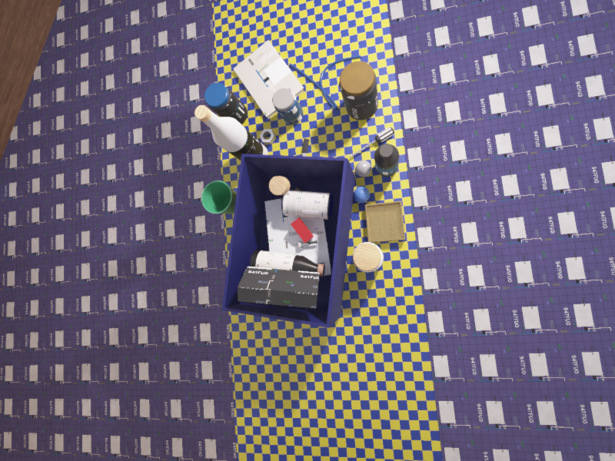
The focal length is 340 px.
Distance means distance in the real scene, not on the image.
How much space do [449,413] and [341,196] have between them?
4.547ft

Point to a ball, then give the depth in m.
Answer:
(363, 168), 0.890 m

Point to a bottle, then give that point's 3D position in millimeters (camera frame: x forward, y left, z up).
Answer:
(285, 262), at (817, 52, -76)

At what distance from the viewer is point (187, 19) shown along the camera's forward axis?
2179mm

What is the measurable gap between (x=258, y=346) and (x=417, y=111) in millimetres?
1436

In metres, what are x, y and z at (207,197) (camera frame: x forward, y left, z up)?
(0.950, 0.279, 0.093)

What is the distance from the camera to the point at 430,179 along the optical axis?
172.4 centimetres

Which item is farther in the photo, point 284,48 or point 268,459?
point 284,48

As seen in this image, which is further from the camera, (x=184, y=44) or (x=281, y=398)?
(x=184, y=44)

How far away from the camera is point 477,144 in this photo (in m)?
1.69

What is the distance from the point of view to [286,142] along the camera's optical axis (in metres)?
0.99

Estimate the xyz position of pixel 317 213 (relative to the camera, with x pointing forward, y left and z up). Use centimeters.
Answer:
(84.1, -2.4, 4.3)

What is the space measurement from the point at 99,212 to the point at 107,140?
47.8 centimetres

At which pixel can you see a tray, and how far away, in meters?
(385, 222), 0.901 meters

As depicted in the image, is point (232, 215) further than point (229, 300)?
Yes

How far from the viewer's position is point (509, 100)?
1671 millimetres

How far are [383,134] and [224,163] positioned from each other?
474 mm

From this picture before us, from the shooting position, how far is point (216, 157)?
203.2 cm

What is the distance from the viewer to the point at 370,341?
0.88 metres

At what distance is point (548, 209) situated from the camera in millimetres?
1585
